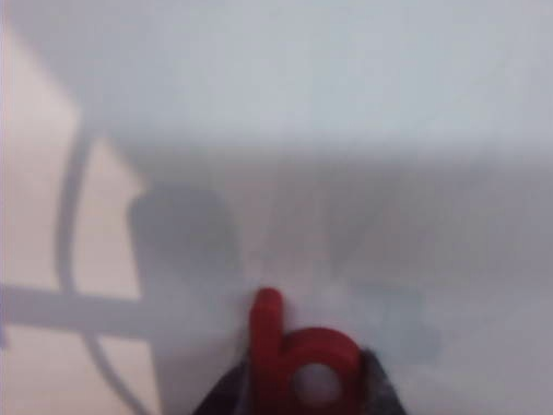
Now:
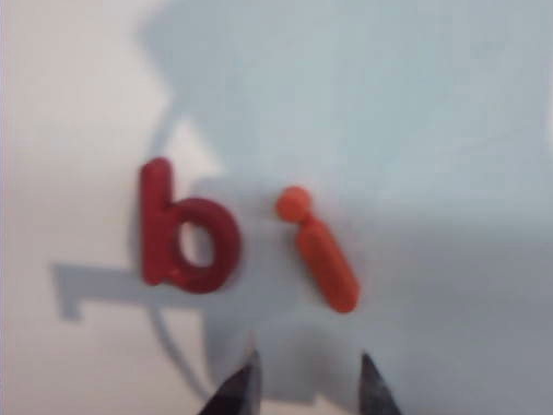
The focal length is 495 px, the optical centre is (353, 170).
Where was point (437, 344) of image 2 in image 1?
out of view
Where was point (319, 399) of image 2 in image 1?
out of view
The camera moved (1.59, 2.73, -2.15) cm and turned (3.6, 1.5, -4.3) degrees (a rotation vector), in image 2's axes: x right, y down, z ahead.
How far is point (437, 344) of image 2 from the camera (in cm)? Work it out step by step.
In image 1: out of view, so can't triangulate
Estimated depth ≈ 12.2 cm
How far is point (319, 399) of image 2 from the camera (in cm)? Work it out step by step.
In image 1: out of view, so can't triangulate
Estimated depth ≈ 13.3 cm
